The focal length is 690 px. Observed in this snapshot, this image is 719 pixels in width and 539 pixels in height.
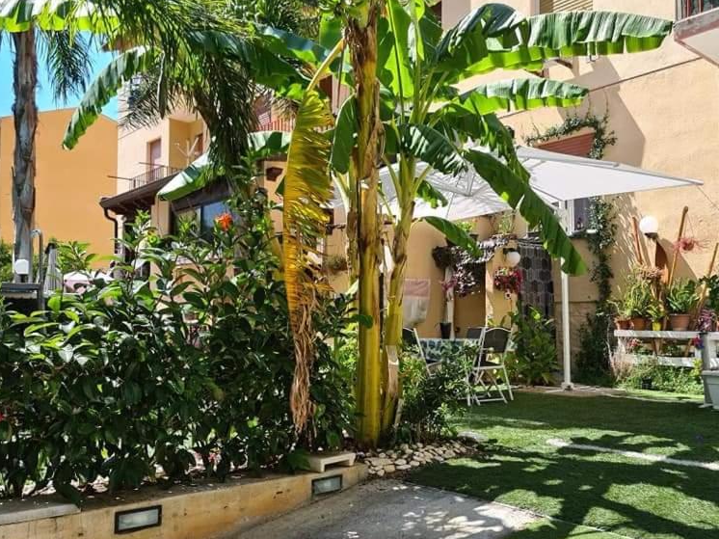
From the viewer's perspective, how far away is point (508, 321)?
12.8m

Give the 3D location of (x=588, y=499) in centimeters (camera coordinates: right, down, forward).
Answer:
(152, 153, 449)

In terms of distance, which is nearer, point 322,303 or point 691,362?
point 322,303

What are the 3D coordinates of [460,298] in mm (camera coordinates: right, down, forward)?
(2245, 647, 15260)

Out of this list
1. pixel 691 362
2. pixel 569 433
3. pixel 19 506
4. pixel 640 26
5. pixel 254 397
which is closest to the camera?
pixel 19 506

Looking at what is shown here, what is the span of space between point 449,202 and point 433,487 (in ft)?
15.0

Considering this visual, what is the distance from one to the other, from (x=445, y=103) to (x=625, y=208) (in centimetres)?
679

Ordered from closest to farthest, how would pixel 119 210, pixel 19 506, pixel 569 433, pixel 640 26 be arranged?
pixel 19 506
pixel 640 26
pixel 569 433
pixel 119 210

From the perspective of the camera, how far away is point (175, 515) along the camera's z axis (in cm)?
411

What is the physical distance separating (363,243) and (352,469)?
182cm

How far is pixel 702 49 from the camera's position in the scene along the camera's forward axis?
422 inches

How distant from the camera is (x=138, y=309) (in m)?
4.22

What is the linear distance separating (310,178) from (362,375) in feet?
5.99

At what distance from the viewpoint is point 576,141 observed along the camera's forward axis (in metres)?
13.3

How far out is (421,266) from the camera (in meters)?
14.6

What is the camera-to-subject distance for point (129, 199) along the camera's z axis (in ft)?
65.0

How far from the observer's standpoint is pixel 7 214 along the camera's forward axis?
32566 millimetres

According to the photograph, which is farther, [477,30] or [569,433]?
[569,433]

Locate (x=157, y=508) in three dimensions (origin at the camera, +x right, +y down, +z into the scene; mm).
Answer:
(-1197, 1417, 4030)

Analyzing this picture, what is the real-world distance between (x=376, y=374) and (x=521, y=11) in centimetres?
1111

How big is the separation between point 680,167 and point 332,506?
379 inches

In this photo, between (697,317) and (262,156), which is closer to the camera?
(262,156)

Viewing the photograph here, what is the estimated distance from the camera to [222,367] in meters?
4.66
